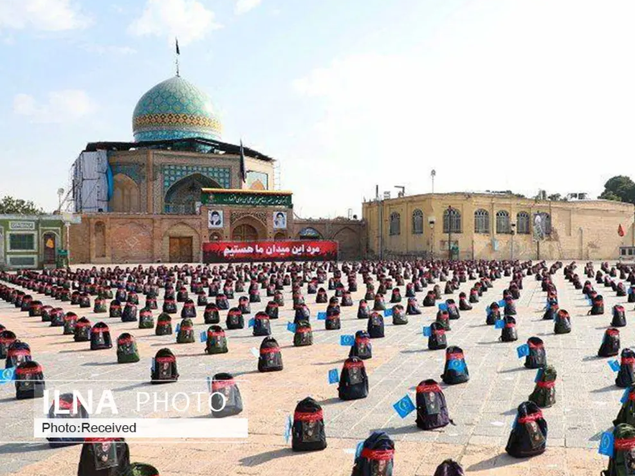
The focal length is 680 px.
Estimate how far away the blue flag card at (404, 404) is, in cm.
727.7
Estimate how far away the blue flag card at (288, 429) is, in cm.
711.3
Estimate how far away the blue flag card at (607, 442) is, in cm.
595.7
